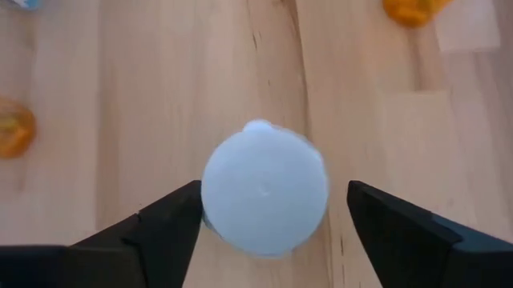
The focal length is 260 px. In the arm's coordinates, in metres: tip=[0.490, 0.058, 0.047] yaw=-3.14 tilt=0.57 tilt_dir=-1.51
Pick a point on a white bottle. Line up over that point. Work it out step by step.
White bottle: pixel (264, 188)
Going straight down, the gripper lands at: (280, 188)
Offset right in the image ≈ -0.006 m
Offset up in the image ≈ -0.001 m
Image right, in the arm's axes = (cos(yaw), sin(yaw)) = (cos(-3.14), sin(-3.14)) = (-1.000, -0.002)
Image up, in the arm's axes = (-sin(yaw), cos(yaw)) = (0.002, -1.000)
Move = offset right · image right + offset up · image up = -0.006 · (-1.000, -0.002) + (-0.001) · (0.002, -1.000) = (0.006, 0.001) m
Target = tip + move = (0.490, 0.058) + (0.006, 0.001) = (0.496, 0.059) m
Distance to move = √(0.006² + 0.001²) = 0.006 m
Lined up to begin with (within 0.02 m)? 0.006 < 0.02, so yes
